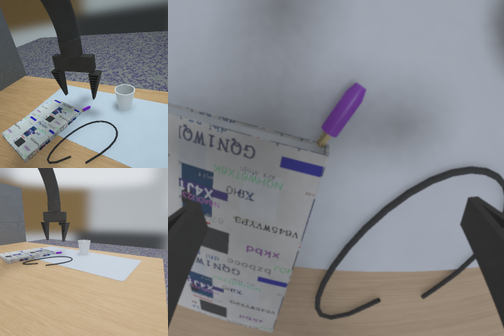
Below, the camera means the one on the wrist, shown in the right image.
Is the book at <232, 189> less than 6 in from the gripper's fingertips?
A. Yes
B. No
A.
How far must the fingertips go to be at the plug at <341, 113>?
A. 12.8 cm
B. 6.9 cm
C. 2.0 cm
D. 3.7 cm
B.
